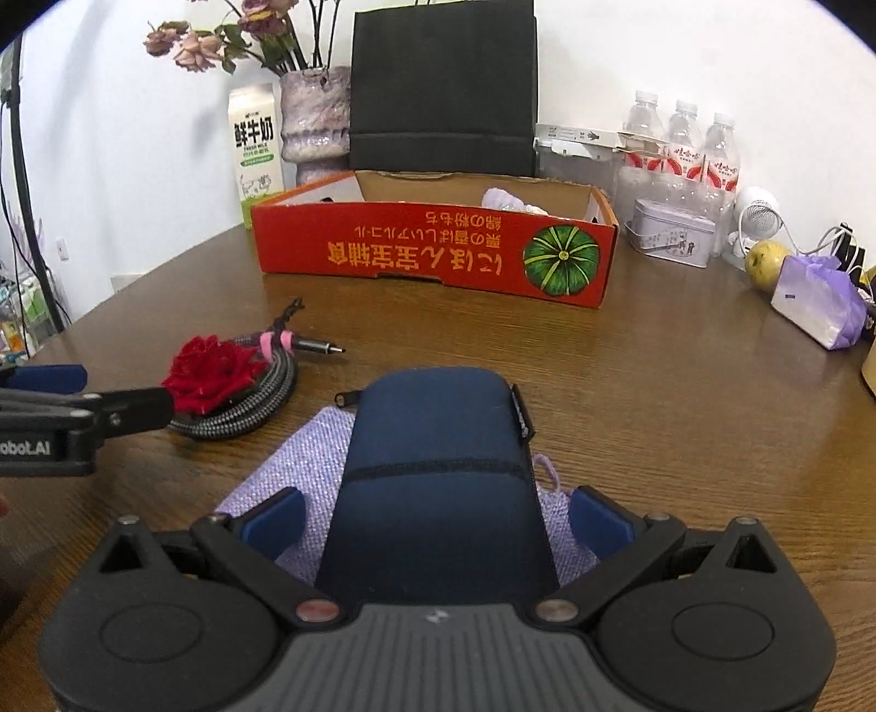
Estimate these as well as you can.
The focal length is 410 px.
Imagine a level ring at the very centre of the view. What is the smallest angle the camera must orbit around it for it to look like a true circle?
57°.

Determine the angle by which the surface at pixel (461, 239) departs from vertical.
2°.

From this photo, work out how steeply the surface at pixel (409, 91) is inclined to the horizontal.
88°.

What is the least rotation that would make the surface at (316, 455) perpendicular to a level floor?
90°.

